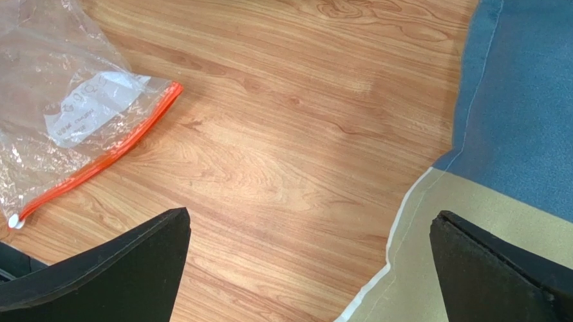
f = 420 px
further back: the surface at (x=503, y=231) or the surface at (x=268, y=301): The surface at (x=268, y=301).
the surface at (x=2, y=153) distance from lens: 50 centimeters.
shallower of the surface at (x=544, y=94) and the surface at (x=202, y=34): The surface at (x=544, y=94).
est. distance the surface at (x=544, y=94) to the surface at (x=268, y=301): 30 centimeters.
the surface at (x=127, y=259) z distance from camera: 10 centimeters.
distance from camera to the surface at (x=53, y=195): 47 centimeters.
